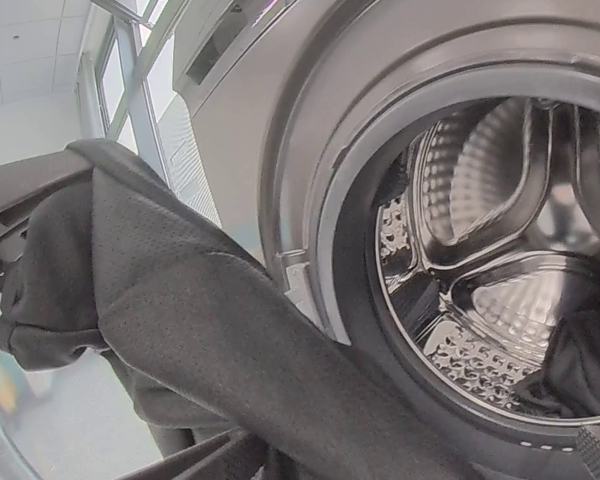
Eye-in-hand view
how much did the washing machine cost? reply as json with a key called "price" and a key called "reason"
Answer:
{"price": null, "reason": "can't tell the price from the photo"}
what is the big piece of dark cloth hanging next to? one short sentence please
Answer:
it's hanging next to the round opening of the washing machine.
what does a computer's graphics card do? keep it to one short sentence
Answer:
it handles the calculations needed to draw images and video on the screen.
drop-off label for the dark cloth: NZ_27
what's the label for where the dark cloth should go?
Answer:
it's NZ_27
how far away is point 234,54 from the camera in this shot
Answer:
Roughly 27.7 cm.
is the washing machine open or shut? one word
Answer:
open
